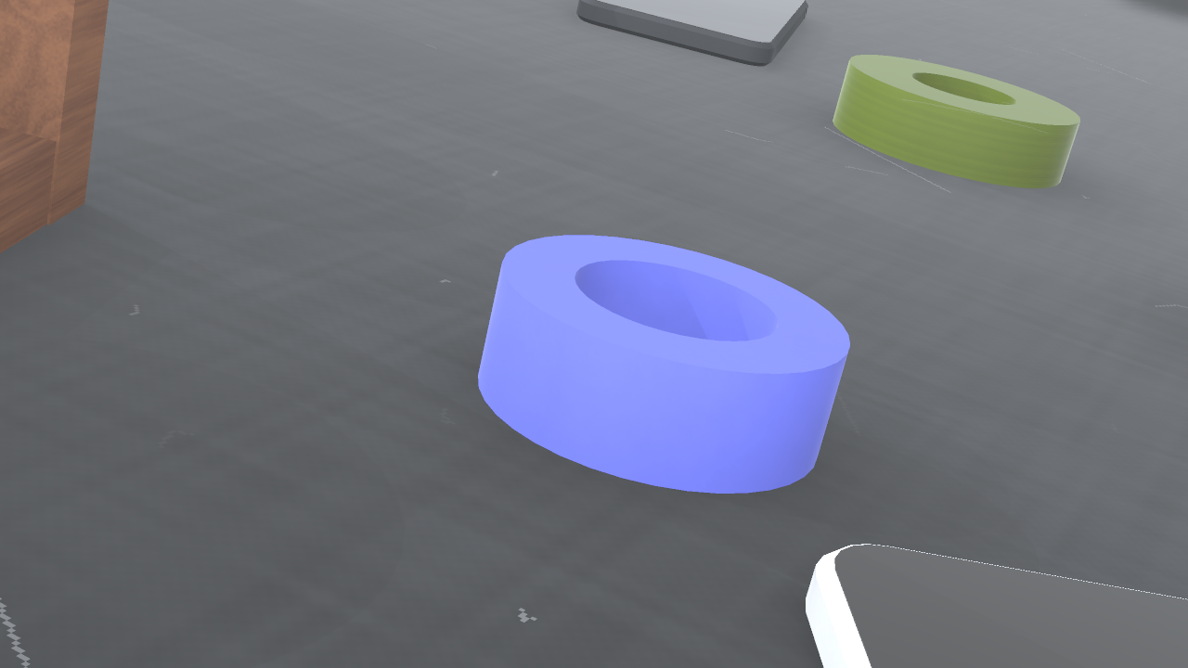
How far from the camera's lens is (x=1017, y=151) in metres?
0.474

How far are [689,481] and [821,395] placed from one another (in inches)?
0.96

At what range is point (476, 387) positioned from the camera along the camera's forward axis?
25.7cm

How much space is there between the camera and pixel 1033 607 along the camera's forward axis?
20.9 cm

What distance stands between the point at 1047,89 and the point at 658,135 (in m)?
0.279

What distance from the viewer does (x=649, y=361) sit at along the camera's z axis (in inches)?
9.13

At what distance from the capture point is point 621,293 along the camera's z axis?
0.892 ft

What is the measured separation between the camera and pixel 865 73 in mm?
487

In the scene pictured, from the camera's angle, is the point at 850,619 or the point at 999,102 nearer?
the point at 850,619

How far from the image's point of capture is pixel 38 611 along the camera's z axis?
0.176 metres

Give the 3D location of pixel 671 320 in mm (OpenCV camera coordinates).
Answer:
(13, -2, 275)

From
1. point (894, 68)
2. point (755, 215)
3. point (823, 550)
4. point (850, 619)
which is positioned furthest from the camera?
point (894, 68)

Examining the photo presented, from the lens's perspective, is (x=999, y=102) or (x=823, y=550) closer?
(x=823, y=550)

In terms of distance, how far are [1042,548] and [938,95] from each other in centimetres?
25.6

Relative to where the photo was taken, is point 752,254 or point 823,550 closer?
point 823,550

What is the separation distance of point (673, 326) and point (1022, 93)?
279 mm

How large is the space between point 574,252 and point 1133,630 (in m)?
0.104

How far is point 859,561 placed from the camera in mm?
211

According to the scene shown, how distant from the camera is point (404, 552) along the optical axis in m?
0.204

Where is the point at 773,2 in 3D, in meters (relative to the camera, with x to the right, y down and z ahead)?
(0.071, -0.131, 0.663)

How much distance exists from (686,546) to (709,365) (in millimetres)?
26

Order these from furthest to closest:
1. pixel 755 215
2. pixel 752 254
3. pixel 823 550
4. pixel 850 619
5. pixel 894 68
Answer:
1. pixel 894 68
2. pixel 755 215
3. pixel 752 254
4. pixel 823 550
5. pixel 850 619

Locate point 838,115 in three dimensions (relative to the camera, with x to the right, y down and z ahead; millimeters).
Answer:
(73, -65, 502)
